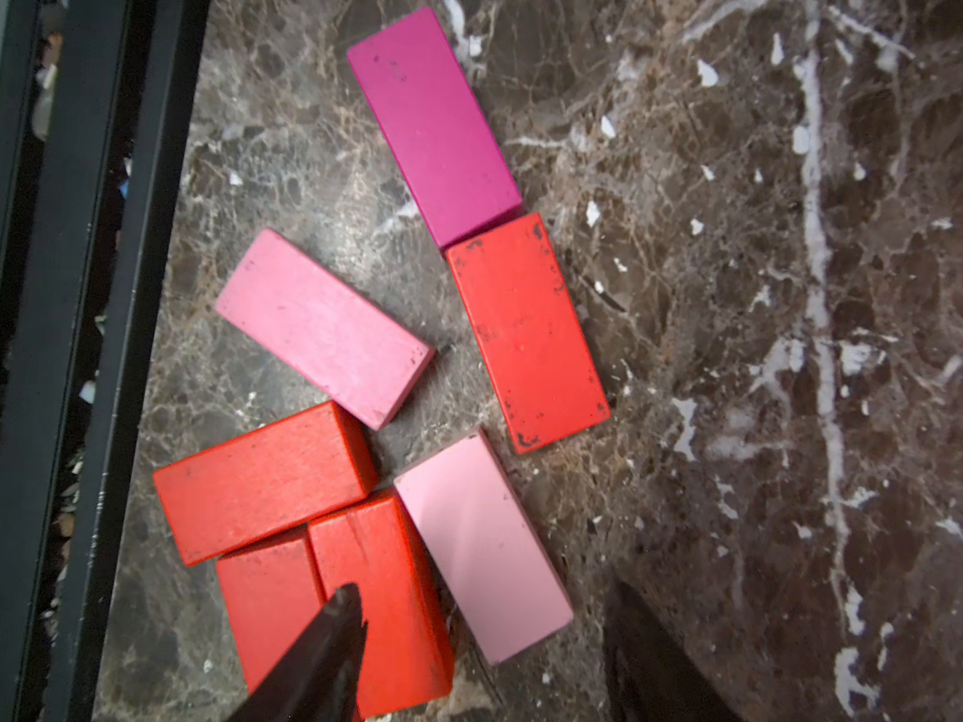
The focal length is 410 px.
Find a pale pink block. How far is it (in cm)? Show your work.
Position in the image: (482, 550)
Edge pixels: (436, 454), (536, 642)
Span in pixels = √((536 - 436)² + (642 - 454)²) = 213 px
Actual span ≈ 6.1 cm
Distance from the camera = focal length × actual span / span in pixels = 410 × 6.1 / 213 = 11.7 cm
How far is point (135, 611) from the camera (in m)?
0.139
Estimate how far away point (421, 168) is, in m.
0.119
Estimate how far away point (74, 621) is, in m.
0.138
